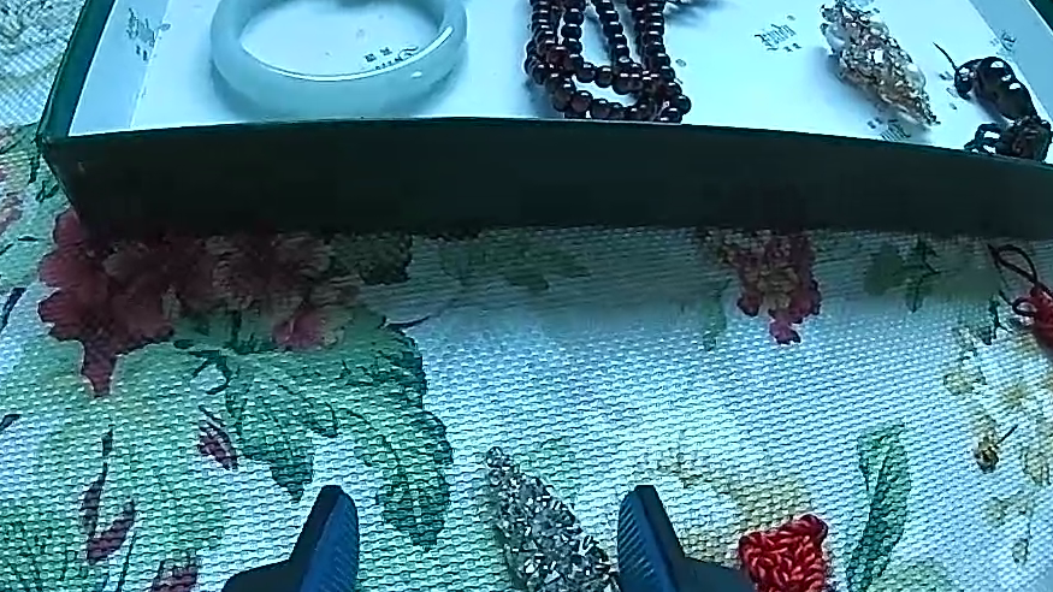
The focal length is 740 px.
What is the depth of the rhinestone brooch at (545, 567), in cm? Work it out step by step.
Physical span: about 1.5 cm
Endpoints: (522, 588), (587, 532)
Span in the image = sqrt((587 - 522)^2 + (588 - 532)^2) = 86 px
Distance = focal length * physical span / span in the image = 740 * 1.5 / 86 = 12.9 cm
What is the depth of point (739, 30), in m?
0.215
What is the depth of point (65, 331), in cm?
14.2
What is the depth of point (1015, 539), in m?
0.141
